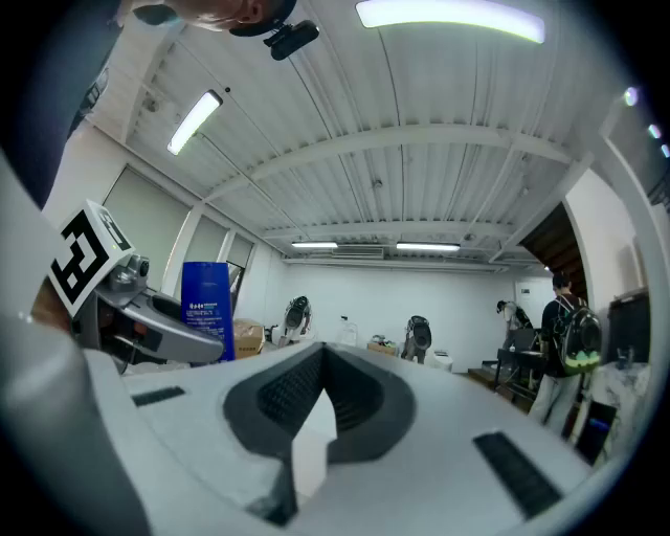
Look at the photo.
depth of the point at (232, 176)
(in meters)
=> Its depth is about 2.123 meters.
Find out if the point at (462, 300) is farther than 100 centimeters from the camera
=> Yes.
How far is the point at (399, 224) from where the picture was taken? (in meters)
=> It's 2.619 meters away.
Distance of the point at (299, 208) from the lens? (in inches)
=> About 112.2 inches.
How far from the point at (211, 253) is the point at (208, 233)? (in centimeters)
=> Close to 44.3 centimeters.
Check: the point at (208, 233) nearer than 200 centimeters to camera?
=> No.
